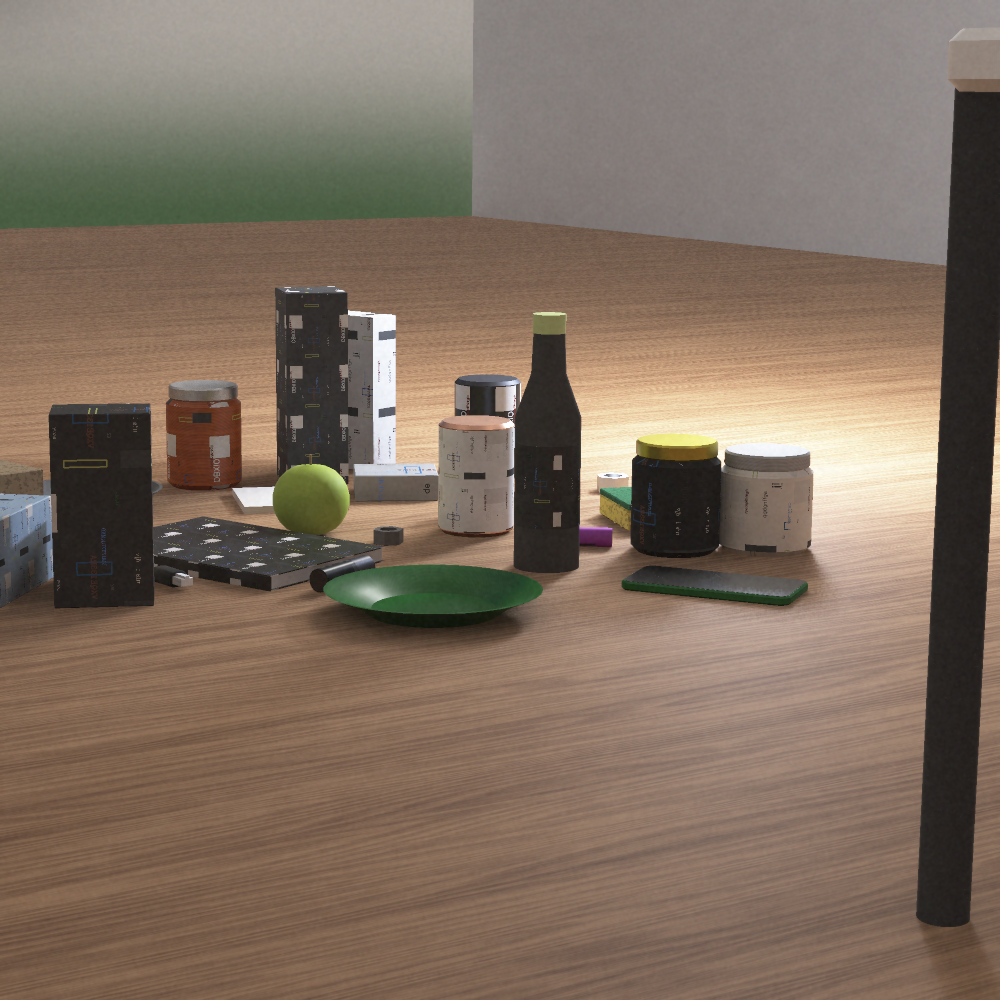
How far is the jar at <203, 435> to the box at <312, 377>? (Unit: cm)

13 cm

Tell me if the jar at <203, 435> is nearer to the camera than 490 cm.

yes

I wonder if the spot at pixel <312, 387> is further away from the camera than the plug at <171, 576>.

yes

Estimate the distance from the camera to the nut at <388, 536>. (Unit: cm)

208 cm

